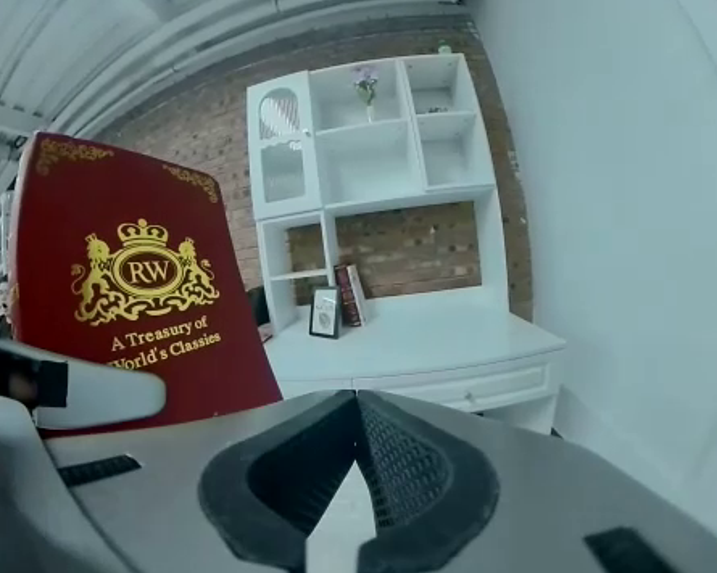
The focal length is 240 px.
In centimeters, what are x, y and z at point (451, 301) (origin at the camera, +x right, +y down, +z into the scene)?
(46.5, 7.8, 117.0)

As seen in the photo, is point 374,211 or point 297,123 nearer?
point 297,123

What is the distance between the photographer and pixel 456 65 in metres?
0.843

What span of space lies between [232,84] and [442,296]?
1866mm

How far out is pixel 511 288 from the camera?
122.0cm

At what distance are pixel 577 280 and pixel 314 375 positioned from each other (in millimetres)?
1090

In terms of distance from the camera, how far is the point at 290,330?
107.6 cm

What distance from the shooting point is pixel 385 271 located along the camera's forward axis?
1.278 m

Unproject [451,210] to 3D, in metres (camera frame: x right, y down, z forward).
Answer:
(0.492, -0.400, 1.198)

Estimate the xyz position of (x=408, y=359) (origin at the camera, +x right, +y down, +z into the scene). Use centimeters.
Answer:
(14.5, 21.4, 68.8)

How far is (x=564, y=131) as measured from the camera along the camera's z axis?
69.6 cm

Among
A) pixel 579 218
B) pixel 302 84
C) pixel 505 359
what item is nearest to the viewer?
pixel 505 359

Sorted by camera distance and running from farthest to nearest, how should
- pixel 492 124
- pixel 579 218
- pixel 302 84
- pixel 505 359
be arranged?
pixel 492 124 > pixel 302 84 > pixel 579 218 > pixel 505 359

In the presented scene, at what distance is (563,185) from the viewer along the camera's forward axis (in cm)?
80.9

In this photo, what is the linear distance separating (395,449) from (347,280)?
965 millimetres

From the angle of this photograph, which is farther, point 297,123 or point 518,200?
point 518,200

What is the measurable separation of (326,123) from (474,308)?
1130mm

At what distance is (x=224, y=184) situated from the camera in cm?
130.1

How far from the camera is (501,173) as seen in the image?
1.133 m

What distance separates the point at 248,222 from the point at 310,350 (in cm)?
88.9

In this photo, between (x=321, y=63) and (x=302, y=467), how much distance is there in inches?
69.42

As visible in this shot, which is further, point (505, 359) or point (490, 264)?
point (490, 264)

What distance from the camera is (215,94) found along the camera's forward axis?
1223mm
